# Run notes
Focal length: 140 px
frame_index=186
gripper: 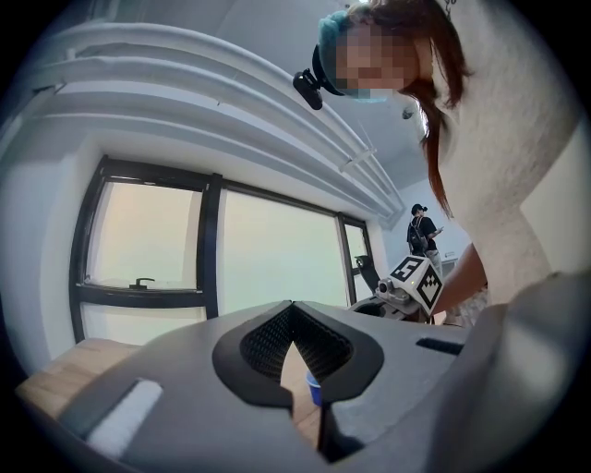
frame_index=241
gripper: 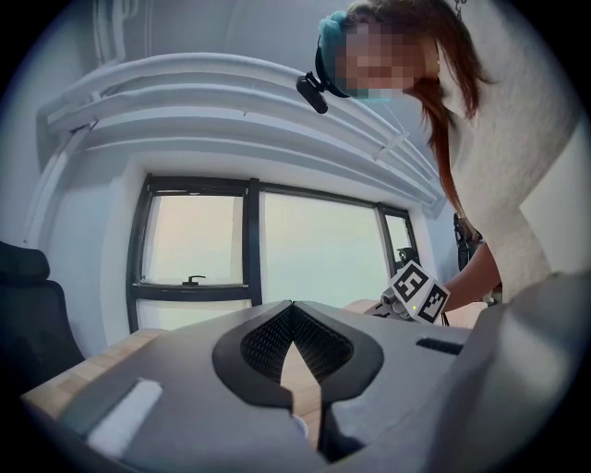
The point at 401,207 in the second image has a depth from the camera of 1.95 meters.
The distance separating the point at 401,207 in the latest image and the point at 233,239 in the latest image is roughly 2.45 meters.
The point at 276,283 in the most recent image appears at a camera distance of 1.07 meters.
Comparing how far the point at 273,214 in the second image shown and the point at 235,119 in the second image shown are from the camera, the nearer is the point at 235,119 in the second image shown.
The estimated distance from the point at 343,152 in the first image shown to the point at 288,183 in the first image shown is 0.59 meters.
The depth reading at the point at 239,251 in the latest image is 1.03 meters.
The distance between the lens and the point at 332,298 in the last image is 1.21 meters.
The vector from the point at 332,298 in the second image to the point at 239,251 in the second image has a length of 0.93 meters.
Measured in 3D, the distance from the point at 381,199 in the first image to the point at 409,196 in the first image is 1.08 meters.
